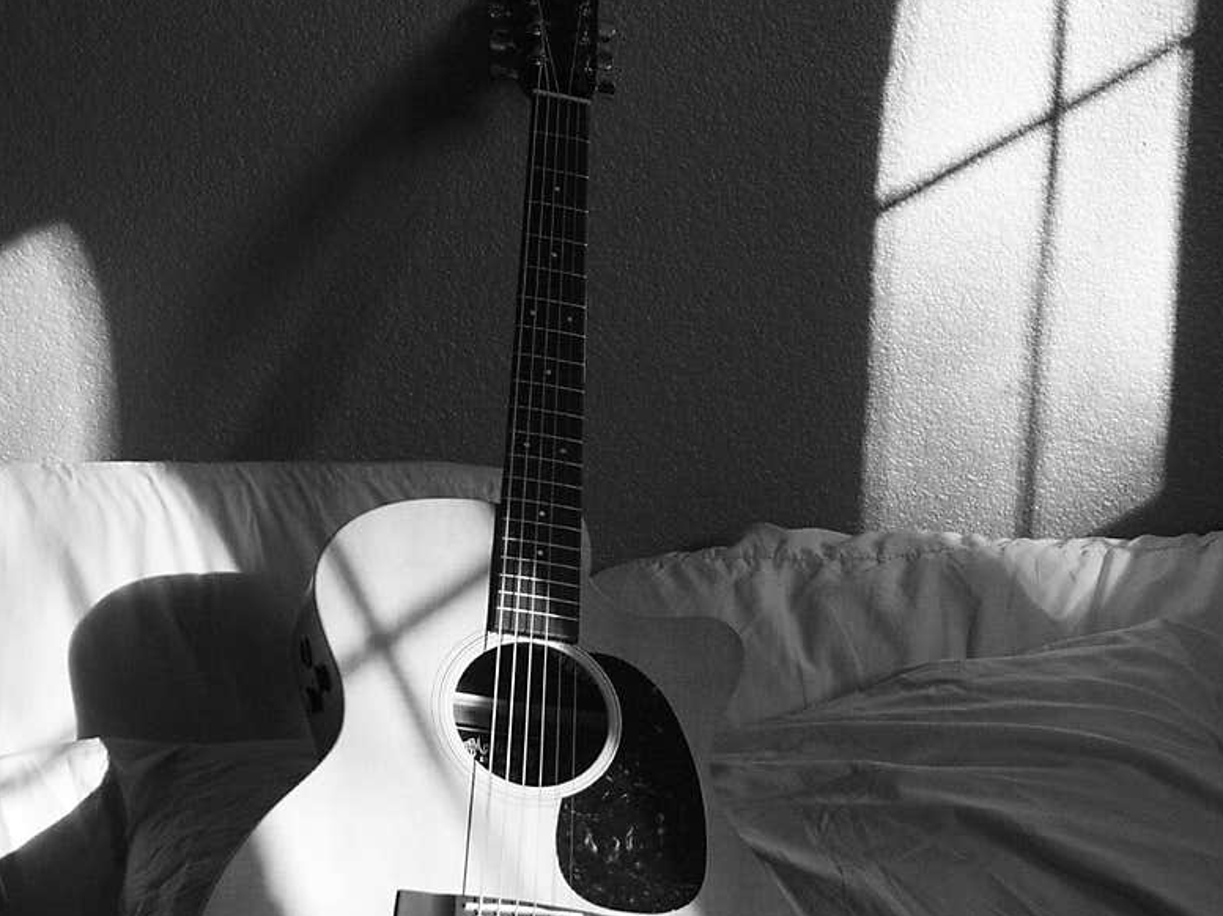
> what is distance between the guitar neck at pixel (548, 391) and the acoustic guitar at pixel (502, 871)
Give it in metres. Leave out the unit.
0.49
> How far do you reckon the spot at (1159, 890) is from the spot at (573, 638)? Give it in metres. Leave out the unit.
0.50
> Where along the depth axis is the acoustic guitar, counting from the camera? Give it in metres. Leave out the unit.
1.85
